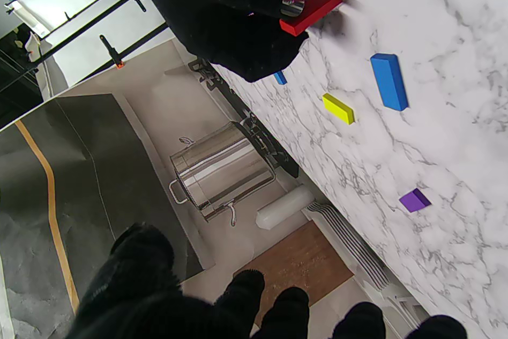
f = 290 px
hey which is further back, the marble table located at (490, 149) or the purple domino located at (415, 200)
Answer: the purple domino
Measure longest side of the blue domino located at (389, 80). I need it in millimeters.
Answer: 45 mm
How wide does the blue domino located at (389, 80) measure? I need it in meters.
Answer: 0.019 m
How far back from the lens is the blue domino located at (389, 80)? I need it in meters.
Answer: 0.213 m
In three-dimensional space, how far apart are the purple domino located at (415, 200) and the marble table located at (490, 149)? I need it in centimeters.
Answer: 13.1 cm
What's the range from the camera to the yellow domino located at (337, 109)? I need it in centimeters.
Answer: 32.1 cm
